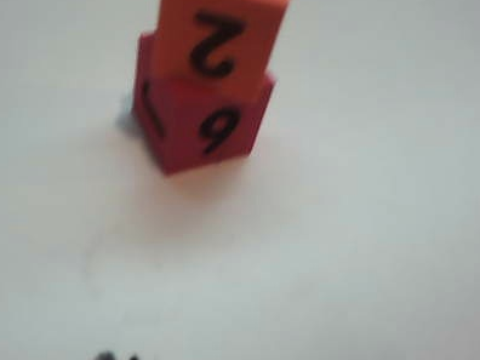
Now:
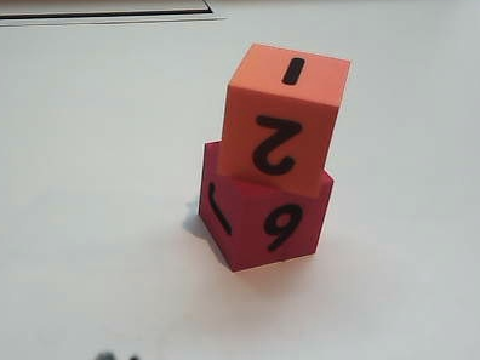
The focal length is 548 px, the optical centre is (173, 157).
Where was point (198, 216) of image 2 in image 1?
[130, 114]
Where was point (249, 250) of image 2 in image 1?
[183, 155]
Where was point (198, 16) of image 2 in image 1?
out of view
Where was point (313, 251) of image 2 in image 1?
[248, 153]
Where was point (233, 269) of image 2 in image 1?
[166, 174]
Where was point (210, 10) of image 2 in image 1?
out of view
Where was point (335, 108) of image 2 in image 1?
[282, 6]
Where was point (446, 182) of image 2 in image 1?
[388, 74]
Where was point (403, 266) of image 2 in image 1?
[338, 166]
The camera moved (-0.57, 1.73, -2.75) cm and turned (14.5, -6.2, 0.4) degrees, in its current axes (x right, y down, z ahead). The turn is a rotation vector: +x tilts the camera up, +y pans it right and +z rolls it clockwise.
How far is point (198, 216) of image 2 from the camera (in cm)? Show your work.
Match in image 1: (130, 114)
Lens distortion: small
With the camera's turn undone = (130, 114) rotated by (-14.5, 6.2, -0.4) degrees = (190, 254)
Parallax in y = 254 - 216 = 38 px
Pixels from centre = 254 - 157 = 97 px
Depth = (focal length × move down - pixels from centre × move ahead) / parallax = (548 × 1.73 - 97 × (-2.75)) / 38 = (948.04 - (-266.75)) / 38 = 1214.79 / 38 = 32.0 cm
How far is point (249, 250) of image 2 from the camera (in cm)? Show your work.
Match in image 1: (183, 155)
Lens distortion: small
With the camera's turn undone = (183, 155) rotated by (-14.5, 6.2, -0.4) degrees = (245, 297)
Parallax in y = 297 - 250 = 47 px
Pixels from centre = 297 - 157 = 140 px
Depth = (focal length × move down - pixels from centre × move ahead) / parallax = (548 × 1.73 - 140 × (-2.75)) / 47 = (948.04 - (-385)) / 47 = 1333.04 / 47 = 28.4 cm
